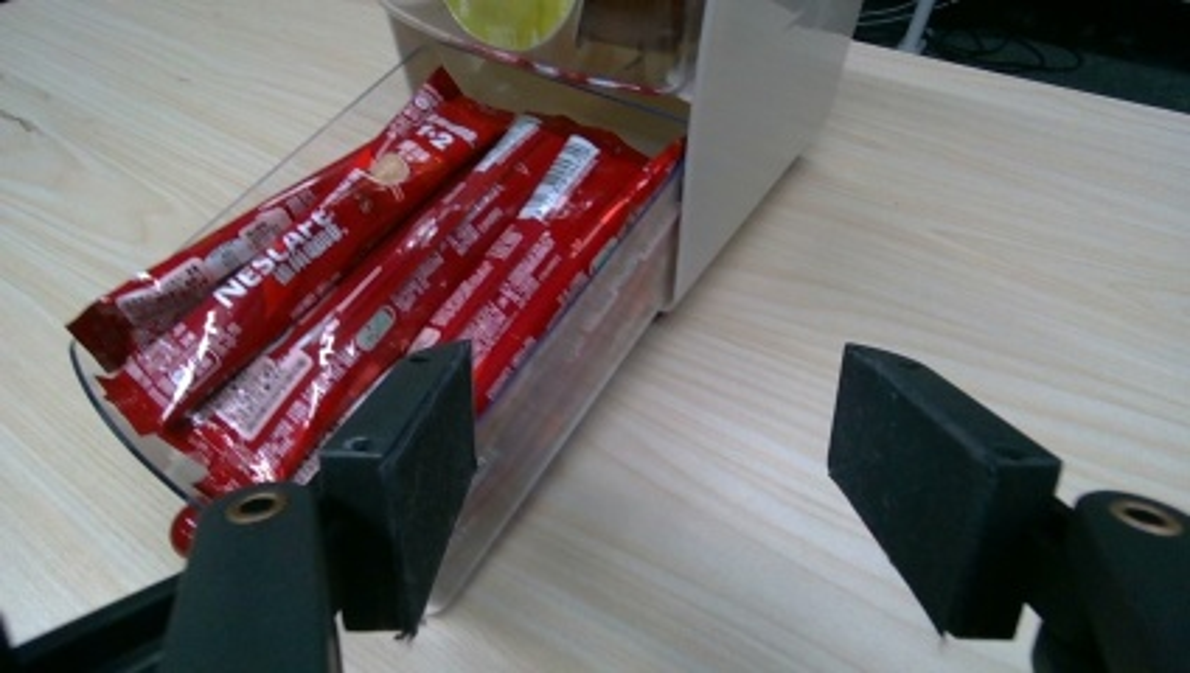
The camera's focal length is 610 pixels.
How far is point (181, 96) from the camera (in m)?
0.375
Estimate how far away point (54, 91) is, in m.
0.383
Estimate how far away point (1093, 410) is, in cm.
21.9
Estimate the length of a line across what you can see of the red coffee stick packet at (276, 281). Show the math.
Physical span ≈ 14.5 cm
Edge pixels: (125, 414), (478, 106)
Span in pixels = √((478 − 125)² + (414 − 106)²) = 468 px
